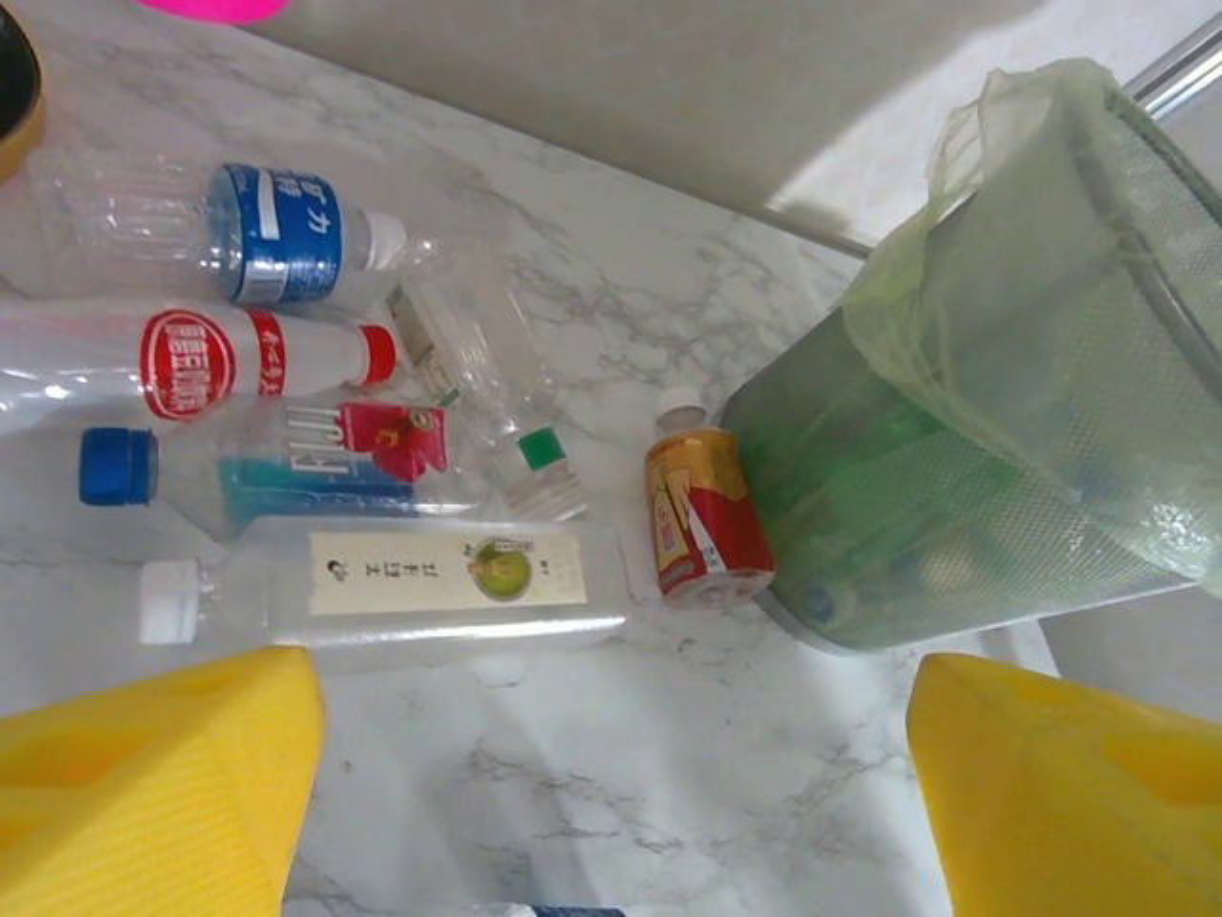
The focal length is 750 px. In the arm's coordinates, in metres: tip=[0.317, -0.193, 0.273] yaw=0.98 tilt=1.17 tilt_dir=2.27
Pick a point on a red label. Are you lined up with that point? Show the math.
Red label: pixel (188, 367)
Where the gripper would land, going straight down: (237, 838)
Offset right in the image ≈ -0.071 m
Offset up in the image ≈ 0.162 m
Image right, in the arm's axes = (cos(yaw), sin(yaw)) = (cos(0.98), sin(0.98)) = (0.557, 0.830)
Image up, in the arm's axes = (-sin(yaw), cos(yaw)) = (-0.830, 0.557)
Move = offset right * image right + offset up * image up = -0.071 * (0.557, 0.830) + 0.162 * (-0.830, 0.557) = (-0.174, 0.031) m
Goal = tip + move = (0.317, -0.193) + (-0.174, 0.031) = (0.143, -0.162) m
Length of the move = sqrt((-0.174)^2 + 0.031^2) = 0.177 m
Lined up (within 0.02 m)? 0.177 >= 0.02, so no
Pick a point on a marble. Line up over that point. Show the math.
Marble: pixel (707, 765)
Where the gripper would land, going straight down: (237, 838)
Offset right in the image ≈ 0.230 m
Offset up in the image ≈ 0.052 m
Image right, in the arm's axes = (cos(yaw), sin(yaw)) = (cos(0.98), sin(0.98)) = (0.557, 0.830)
Image up, in the arm's axes = (-sin(yaw), cos(yaw)) = (-0.830, 0.557)
Move = offset right * image right + offset up * image up = 0.230 * (0.557, 0.830) + 0.052 * (-0.830, 0.557) = (0.085, 0.220) m
Goal = tip + move = (0.317, -0.193) + (0.085, 0.220) = (0.402, 0.027) m
Length of the move = sqrt(0.085^2 + 0.220^2) = 0.236 m
Already lined up (within 0.02 m)? 0.236 >= 0.02, so no
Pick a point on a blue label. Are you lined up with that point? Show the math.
Blue label: pixel (291, 218)
Where the gripper would land, going straight down: (237, 838)
Offset right in the image ≈ -0.055 m, after correcting for the viewing angle (in raw pixels, the point is right of the landing spot)
Offset up in the image ≈ 0.249 m
Image right, in the arm's axes = (cos(yaw), sin(yaw)) = (cos(0.98), sin(0.98)) = (0.557, 0.830)
Image up, in the arm's axes = (-sin(yaw), cos(yaw)) = (-0.830, 0.557)
Move = offset right * image right + offset up * image up = -0.055 * (0.557, 0.830) + 0.249 * (-0.830, 0.557) = (-0.237, 0.093) m
Goal = tip + move = (0.317, -0.193) + (-0.237, 0.093) = (0.080, -0.100) m
Length of the move = sqrt((-0.237)^2 + 0.093^2) = 0.255 m
Lined up (within 0.02 m)? 0.255 >= 0.02, so no
